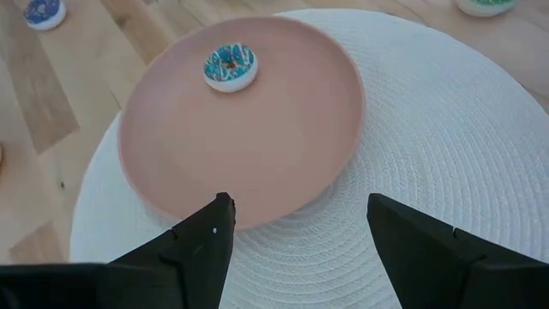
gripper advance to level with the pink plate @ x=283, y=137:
11.7 cm
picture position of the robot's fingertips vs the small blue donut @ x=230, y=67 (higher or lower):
lower
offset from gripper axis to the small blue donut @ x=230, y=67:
4.8 cm to the left, then 4.5 cm up
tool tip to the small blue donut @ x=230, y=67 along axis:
15.7 cm
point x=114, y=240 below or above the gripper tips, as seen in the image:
below
